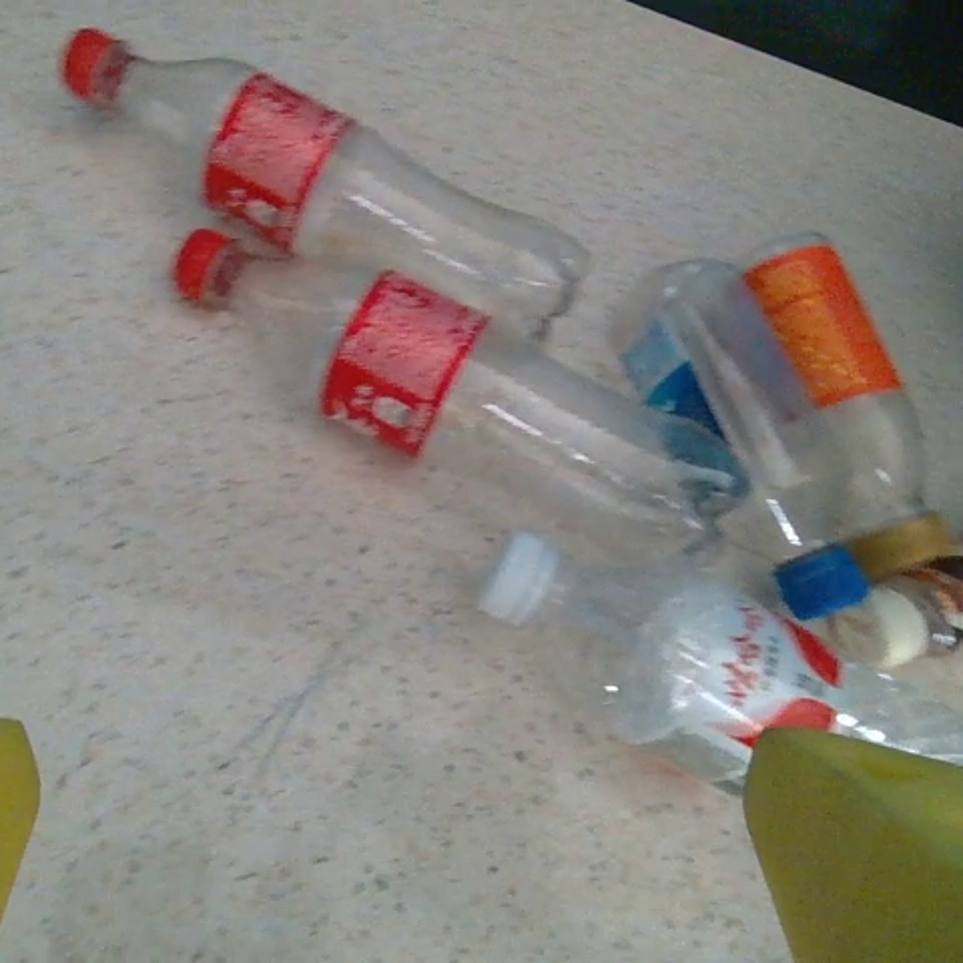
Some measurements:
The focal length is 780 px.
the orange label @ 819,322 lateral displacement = right 19.1 centimeters
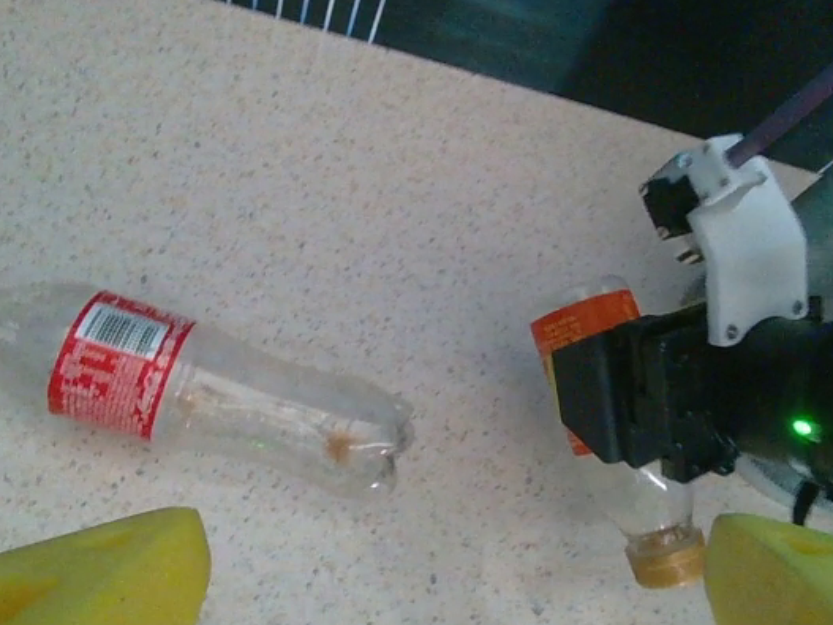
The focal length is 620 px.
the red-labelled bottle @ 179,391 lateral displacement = left 12.4 centimeters
